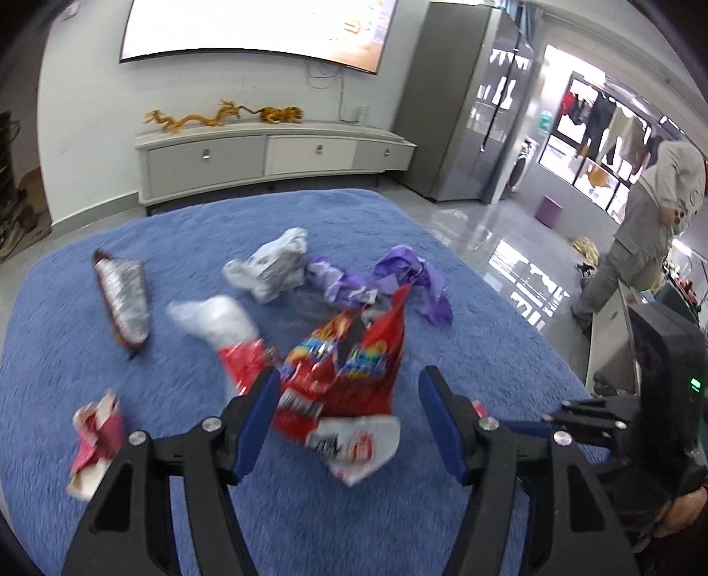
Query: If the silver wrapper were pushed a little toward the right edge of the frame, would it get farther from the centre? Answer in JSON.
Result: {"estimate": "no"}
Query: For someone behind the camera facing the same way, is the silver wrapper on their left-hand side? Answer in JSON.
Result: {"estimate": "yes"}
